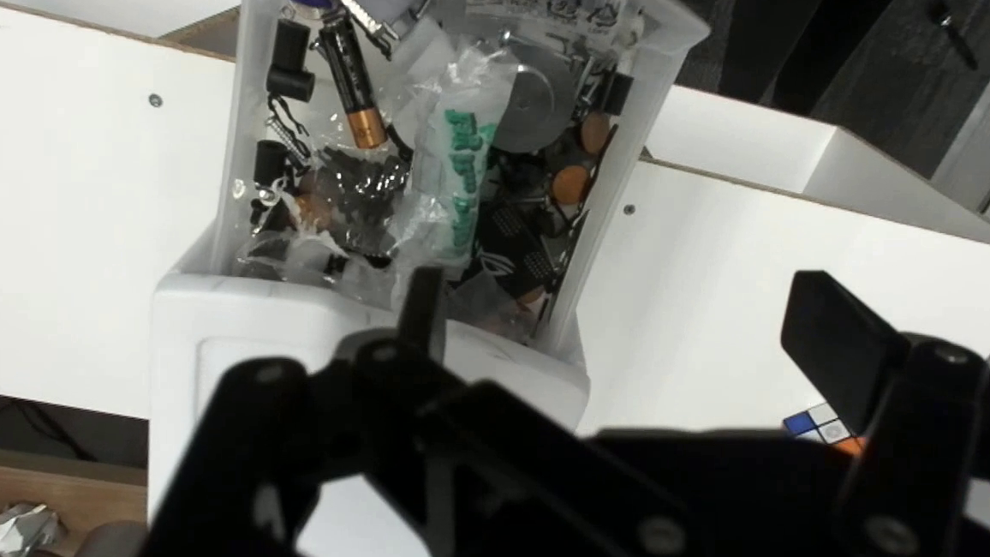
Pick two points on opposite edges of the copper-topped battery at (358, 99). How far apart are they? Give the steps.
True size ≈ 5.1 cm
Edges: (331, 19), (374, 146)
Size in the image = √((374 − 331)² + (146 − 19)²) = 134 px
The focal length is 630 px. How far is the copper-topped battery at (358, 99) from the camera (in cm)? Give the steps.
Depth = focal length × true size / size in the image = 630 × 5.1 / 134 = 24.0 cm
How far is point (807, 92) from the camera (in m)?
1.011
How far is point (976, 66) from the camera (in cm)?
116.3
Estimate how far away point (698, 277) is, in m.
0.438
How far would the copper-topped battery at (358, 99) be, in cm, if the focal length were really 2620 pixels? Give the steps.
Depth = focal length × true size / size in the image = 2620 × 5.1 / 134 = 99.7 cm
